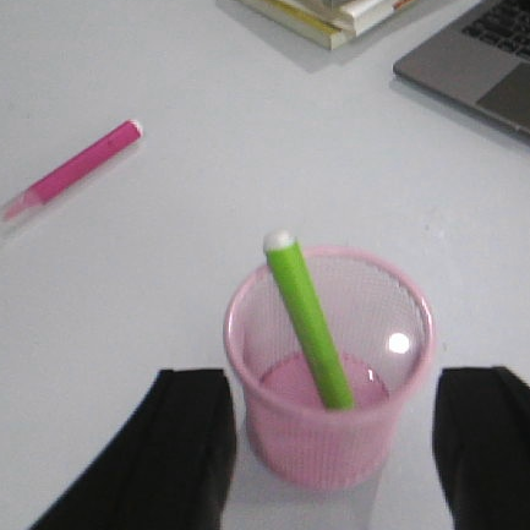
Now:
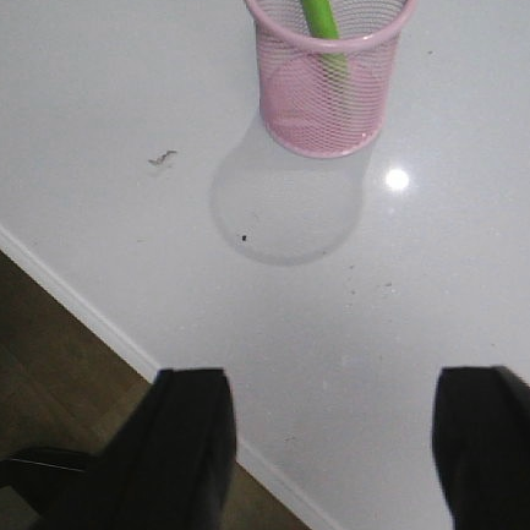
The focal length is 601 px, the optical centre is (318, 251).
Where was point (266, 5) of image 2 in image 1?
[258, 343]
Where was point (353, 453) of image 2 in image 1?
out of view
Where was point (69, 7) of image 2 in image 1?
[39, 297]
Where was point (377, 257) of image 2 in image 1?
out of view
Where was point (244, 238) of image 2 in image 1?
out of view
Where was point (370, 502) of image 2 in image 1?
out of view
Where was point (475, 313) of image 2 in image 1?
out of view
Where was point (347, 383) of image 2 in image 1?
out of view
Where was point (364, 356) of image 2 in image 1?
out of view
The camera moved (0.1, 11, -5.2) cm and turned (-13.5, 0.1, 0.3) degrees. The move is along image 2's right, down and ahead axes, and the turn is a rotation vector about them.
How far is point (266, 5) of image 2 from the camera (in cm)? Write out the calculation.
Match in image 1: (258, 343)
Lens distortion: small
Corrected for the turn = (258, 343) rotated by (13.5, -0.1, -0.3) degrees = (258, 201)
Parallax in y = 201 − 5 = 196 px
Pixels from centre = 201 − 251 = -50 px
Depth = (focal length × move down − pixels from centre × move ahead) / parallax = (601 × 11 − (-50) × (-5.2)) / 196 = (6611 − 260) / 196 = 6351 / 196 = 32.4 cm
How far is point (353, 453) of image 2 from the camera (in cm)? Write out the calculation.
Match in image 1: out of view, so can't triangulate
Depth ≈ 30.4 cm
